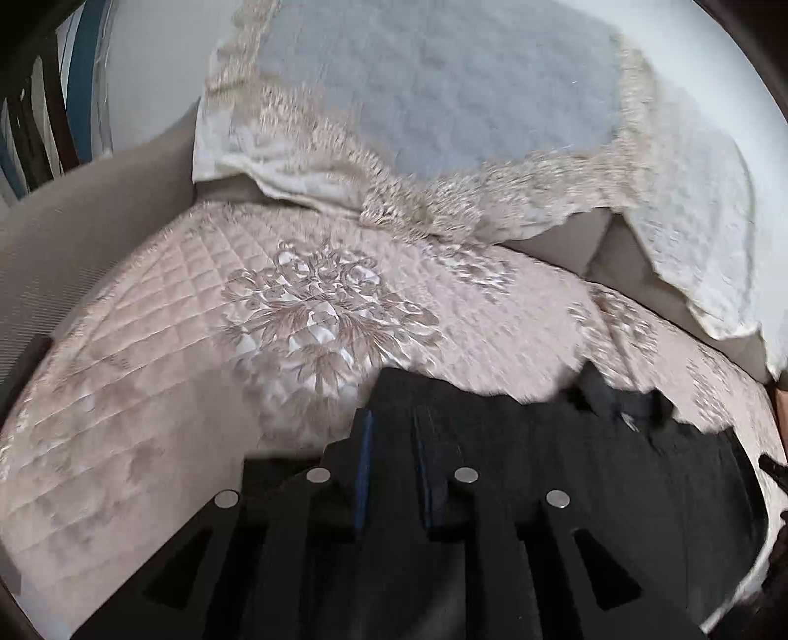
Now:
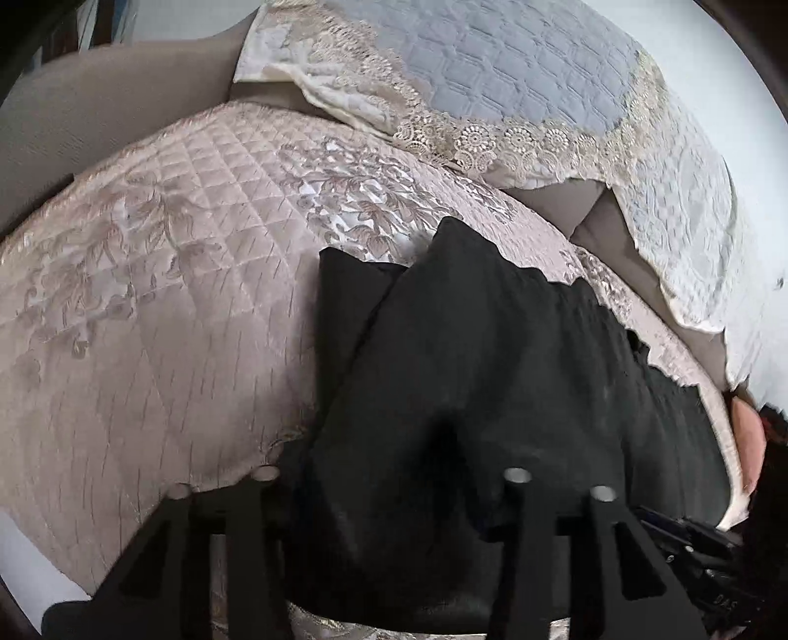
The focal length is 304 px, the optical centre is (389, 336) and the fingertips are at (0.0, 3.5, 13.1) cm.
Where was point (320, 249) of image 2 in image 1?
[245, 454]
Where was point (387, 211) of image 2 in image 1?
[335, 353]
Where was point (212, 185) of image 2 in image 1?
[157, 358]
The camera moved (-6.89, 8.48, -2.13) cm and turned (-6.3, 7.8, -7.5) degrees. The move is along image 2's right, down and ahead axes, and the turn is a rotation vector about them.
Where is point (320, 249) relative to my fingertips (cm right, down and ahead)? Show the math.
In image 1: (245, 454)
Lens distortion: too large to triangulate
Estimated depth ≈ 17.6 cm
Right of the camera ≈ -4.2 cm
Down from the camera ≈ -5.2 cm
From the fingertips = (right, down, depth) − fingertips = (-4.2, -5.2, 17.6) − (0.0, 3.5, 13.1) = (-4.2, -8.7, 4.5) cm
Between the fingers? no
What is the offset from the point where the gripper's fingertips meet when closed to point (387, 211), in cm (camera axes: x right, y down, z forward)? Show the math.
In image 1: (335, 353)
Lens distortion: too large to triangulate
Estimated depth ≈ 24.2 cm
Right of the camera ≈ -0.2 cm
Down from the camera ≈ -10.5 cm
From the fingertips = (right, down, depth) − fingertips = (-0.2, -10.5, 24.2) − (0.0, 3.5, 13.1) = (-0.2, -14.0, 11.1) cm
Between the fingers? no
